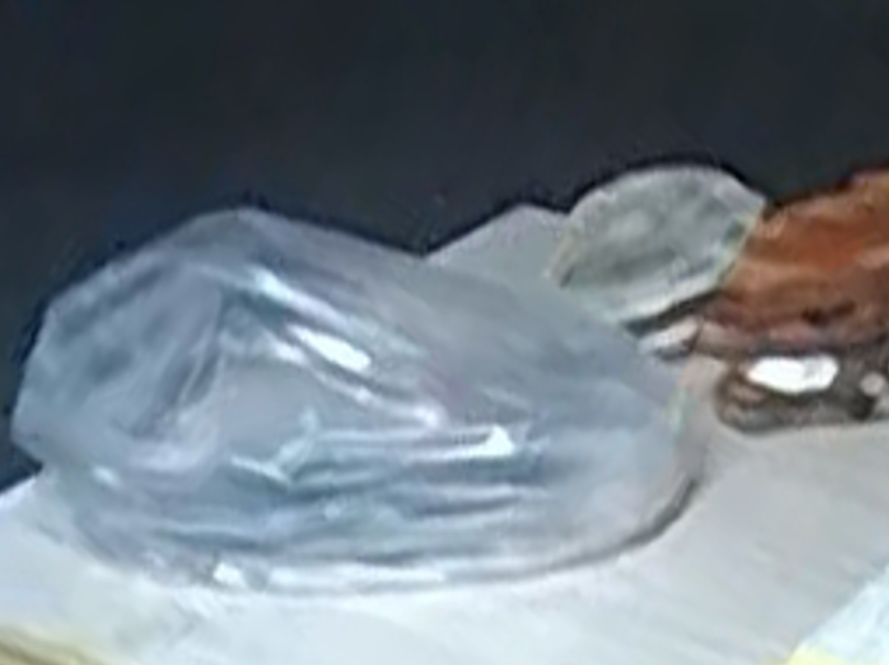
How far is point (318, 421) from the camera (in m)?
1.302
